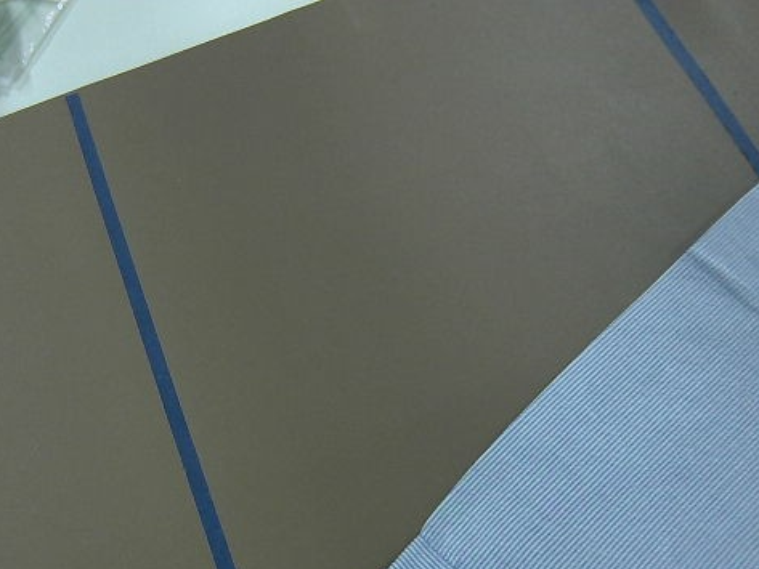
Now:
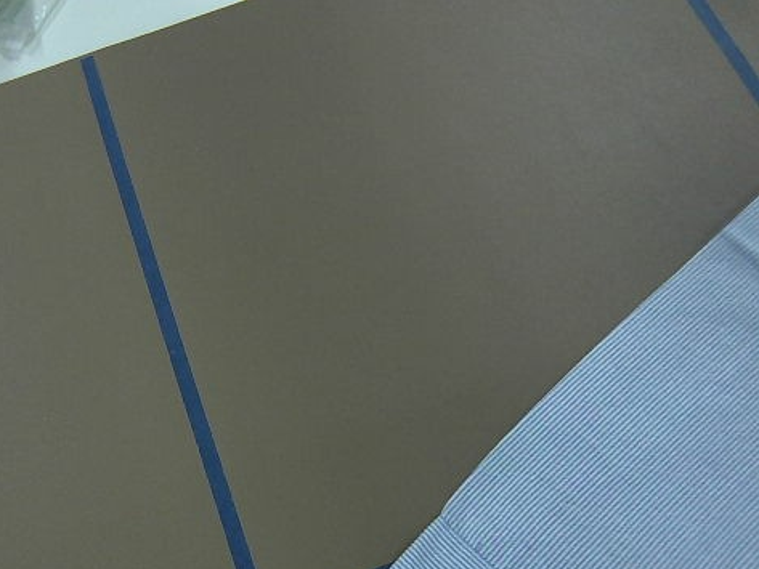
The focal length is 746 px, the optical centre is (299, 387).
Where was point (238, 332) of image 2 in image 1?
[221, 359]
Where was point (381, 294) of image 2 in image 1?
[359, 319]
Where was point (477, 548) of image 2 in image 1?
[456, 566]
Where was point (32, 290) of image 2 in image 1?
[22, 323]
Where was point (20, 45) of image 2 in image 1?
[8, 81]
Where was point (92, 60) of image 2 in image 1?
[77, 97]
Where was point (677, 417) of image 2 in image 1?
[649, 433]
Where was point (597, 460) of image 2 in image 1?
[572, 477]
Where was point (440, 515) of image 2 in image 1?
[420, 534]
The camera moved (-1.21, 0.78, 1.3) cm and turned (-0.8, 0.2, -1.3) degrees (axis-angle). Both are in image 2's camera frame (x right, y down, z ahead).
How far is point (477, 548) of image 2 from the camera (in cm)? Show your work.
In image 1: (456, 566)
Lens distortion: small
With the camera's turn undone = (456, 566) rotated by (0.8, -0.2, 1.3) degrees = (449, 558)
Shift in x = 449 - 477 = -28 px
Pixels from centre = 449 - 299 = 150 px
Depth = (focal length × move right - pixels from centre × move ahead) / shift = (746 × (-1.21) - 150 × 1.3) / (-28) = (-902.66 - 195) / (-28) = -1097.66 / (-28) = 39.2 cm
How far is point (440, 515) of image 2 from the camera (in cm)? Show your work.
In image 1: (420, 534)
Lens distortion: small
With the camera's turn undone = (420, 534) rotated by (0.8, -0.2, 1.3) degrees = (414, 526)
Shift in x = 414 - 440 = -26 px
Pixels from centre = 414 - 299 = 115 px
Depth = (focal length × move right - pixels from centre × move ahead) / shift = (746 × (-1.21) - 115 × 1.3) / (-26) = (-902.66 - 149.5) / (-26) = -1052.16 / (-26) = 40.5 cm
